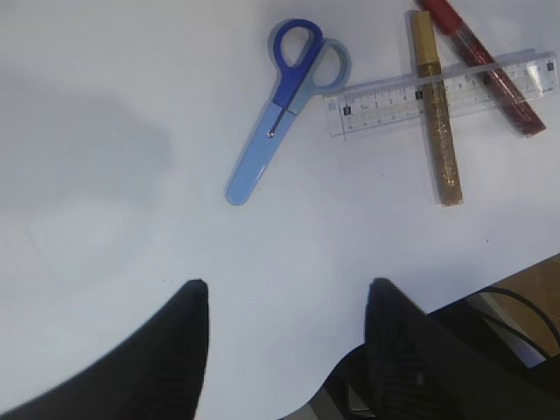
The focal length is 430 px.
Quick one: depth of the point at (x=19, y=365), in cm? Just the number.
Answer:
26.5
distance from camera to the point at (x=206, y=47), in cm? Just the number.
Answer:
26.3
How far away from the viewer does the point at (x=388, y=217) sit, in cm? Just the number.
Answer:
30.2
